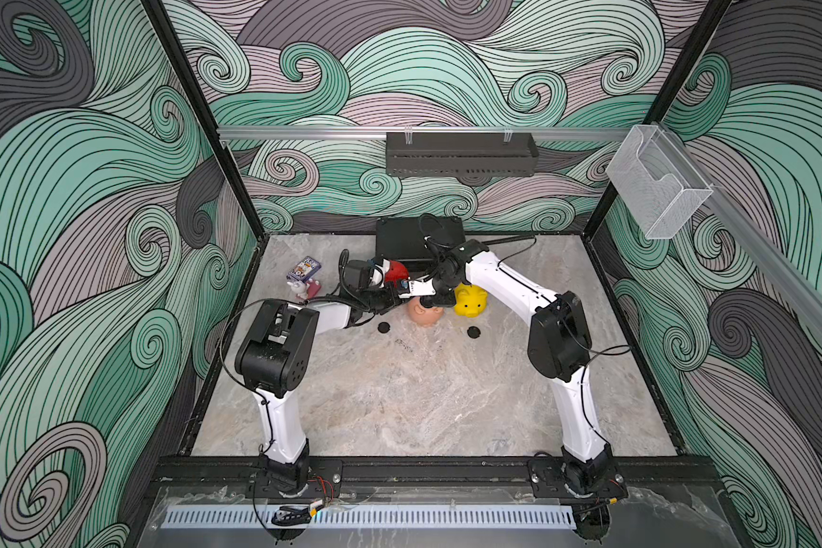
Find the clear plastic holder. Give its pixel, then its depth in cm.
(646, 174), 84.1 cm
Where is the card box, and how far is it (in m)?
(303, 271), 1.105 m
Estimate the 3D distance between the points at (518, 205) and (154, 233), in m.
1.048
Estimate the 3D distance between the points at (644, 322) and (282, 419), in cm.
98.9
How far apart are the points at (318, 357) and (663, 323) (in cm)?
93.1
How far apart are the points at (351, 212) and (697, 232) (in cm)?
99.2
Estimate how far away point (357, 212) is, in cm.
122.4
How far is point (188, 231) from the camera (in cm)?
88.6
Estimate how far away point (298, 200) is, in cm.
116.4
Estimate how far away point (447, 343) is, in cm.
96.6
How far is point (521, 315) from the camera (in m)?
0.610
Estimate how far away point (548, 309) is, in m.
0.557
